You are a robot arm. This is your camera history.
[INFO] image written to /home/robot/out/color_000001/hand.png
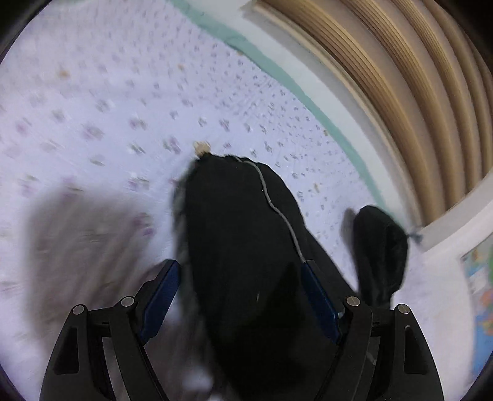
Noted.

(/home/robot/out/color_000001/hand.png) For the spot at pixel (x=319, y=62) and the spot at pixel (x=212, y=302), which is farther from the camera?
The spot at pixel (x=319, y=62)
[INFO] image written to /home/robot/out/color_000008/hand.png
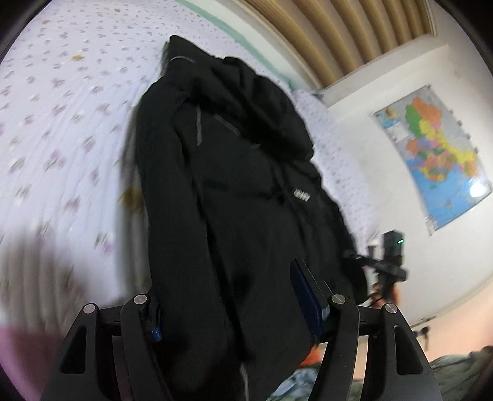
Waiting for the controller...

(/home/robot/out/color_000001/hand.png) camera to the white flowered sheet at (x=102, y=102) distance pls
Roughly 0.123 m
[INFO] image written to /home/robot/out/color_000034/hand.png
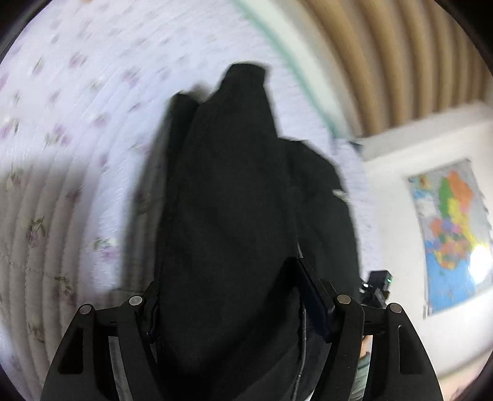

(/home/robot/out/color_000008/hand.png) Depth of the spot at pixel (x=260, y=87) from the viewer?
Roughly 0.277 m
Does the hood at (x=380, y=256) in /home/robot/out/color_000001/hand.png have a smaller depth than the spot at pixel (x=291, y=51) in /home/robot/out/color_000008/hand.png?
Yes
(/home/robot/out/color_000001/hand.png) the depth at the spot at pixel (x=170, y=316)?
Roughly 0.102 m
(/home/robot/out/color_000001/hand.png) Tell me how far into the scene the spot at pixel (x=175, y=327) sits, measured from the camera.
Roughly 0.100 m
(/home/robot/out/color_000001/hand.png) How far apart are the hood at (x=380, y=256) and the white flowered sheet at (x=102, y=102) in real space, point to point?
Roughly 0.472 m
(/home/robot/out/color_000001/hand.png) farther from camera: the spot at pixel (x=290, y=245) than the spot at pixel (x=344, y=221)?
No
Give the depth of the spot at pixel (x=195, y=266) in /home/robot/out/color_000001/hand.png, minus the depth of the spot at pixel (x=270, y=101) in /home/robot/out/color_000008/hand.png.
-0.150 m
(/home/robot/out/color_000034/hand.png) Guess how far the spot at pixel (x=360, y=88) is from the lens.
Roughly 0.610 m
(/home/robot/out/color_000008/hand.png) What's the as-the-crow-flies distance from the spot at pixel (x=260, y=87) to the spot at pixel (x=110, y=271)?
Roughly 0.330 m
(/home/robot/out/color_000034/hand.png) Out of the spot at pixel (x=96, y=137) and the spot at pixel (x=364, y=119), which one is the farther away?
The spot at pixel (x=364, y=119)
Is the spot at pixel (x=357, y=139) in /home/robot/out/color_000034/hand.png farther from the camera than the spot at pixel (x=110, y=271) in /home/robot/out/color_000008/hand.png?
Yes
